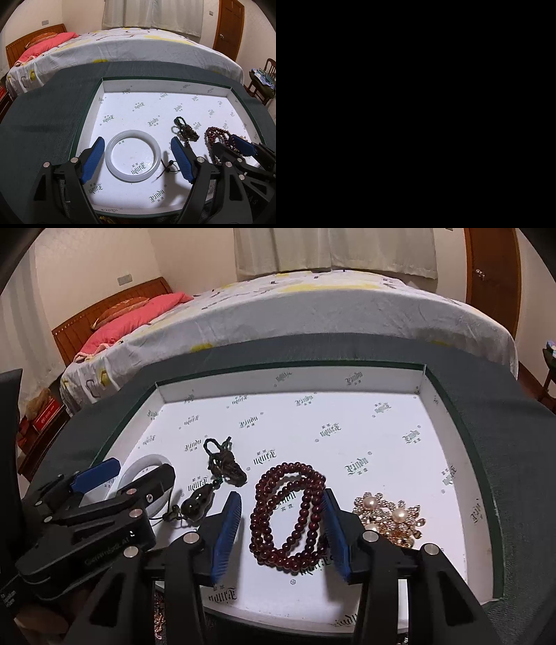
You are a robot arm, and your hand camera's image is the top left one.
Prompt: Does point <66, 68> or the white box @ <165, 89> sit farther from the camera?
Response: Point <66, 68>

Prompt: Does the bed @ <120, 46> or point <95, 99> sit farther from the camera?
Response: The bed @ <120, 46>

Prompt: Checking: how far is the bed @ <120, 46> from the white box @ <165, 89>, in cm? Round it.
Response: ~32cm

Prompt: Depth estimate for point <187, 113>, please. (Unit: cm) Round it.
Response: ~18cm

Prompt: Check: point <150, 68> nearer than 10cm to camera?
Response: No

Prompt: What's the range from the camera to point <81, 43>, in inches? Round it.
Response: ~17in

